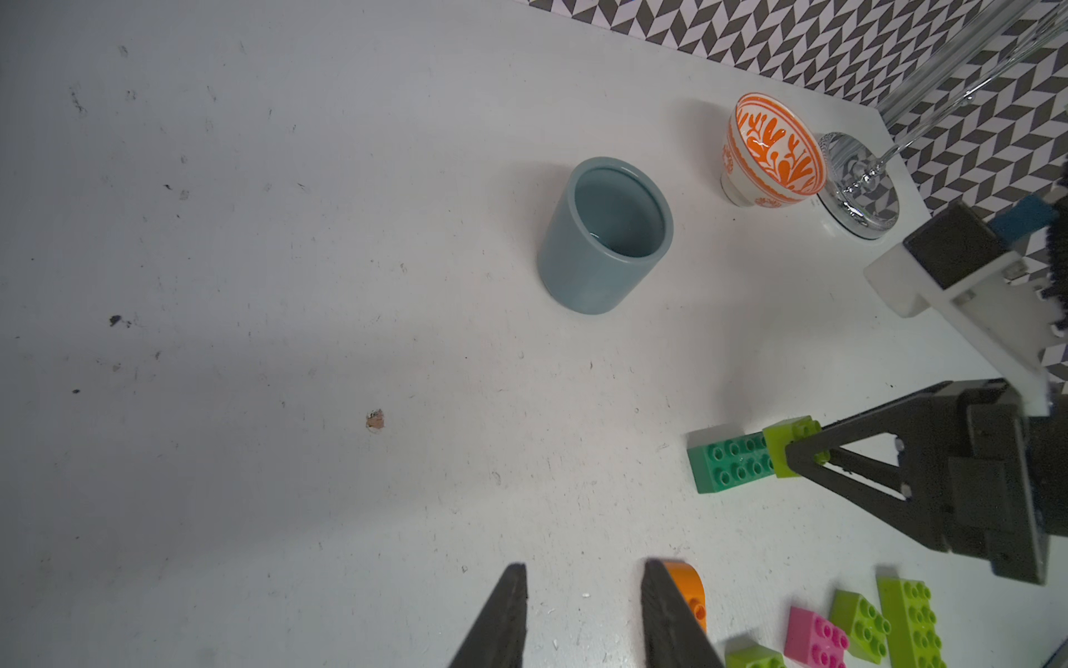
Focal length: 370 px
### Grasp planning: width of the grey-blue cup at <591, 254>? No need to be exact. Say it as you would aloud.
Seventy-two millimetres.

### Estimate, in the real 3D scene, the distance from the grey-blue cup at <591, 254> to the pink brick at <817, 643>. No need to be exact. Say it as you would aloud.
Two hundred ninety-four millimetres.

